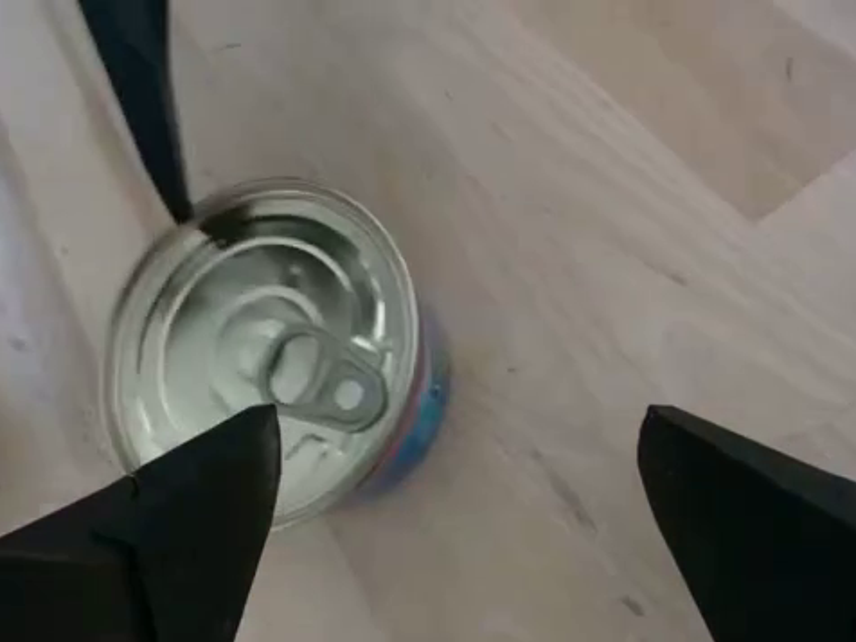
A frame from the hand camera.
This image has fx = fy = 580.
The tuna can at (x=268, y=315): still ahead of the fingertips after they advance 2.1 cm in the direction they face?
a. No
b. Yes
b. Yes
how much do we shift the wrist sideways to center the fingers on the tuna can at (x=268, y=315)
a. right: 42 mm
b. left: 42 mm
b. left: 42 mm
